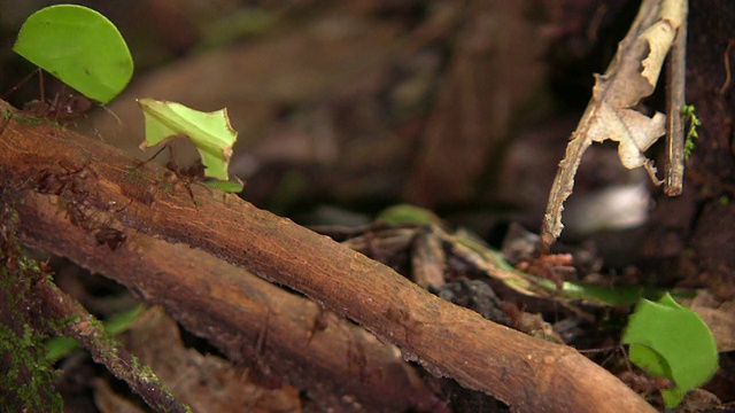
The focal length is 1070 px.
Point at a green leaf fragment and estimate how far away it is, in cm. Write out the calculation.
Location: (77, 49)
Edge pixels: (25, 21), (130, 78)
Size in pixels = √((130 − 25)² + (78 − 21)²) = 119 px
True size ≈ 1.6 cm
Depth = focal length × true size ÷ size in pixels = 1070 × 1.6 ÷ 119 = 14.4 cm
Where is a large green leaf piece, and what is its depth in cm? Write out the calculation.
Location: (671, 345)
Edge pixels: (640, 303), (699, 384)
Size in pixels = √((699 − 640)² + (384 − 303)²) = 100 px
True size ≈ 1.4 cm
Depth = focal length × true size ÷ size in pixels = 1070 × 1.4 ÷ 100 = 15.0 cm
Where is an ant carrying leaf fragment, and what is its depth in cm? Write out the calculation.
Location: (196, 132)
Edge pixels: (138, 100), (241, 185)
Size in pixels = √((241 − 138)² + (185 − 100)²) = 134 px
True size ≈ 1.7 cm
Depth = focal length × true size ÷ size in pixels = 1070 × 1.7 ÷ 134 = 13.6 cm
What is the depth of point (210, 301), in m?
0.16
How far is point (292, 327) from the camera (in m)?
0.17
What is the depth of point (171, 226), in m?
0.14
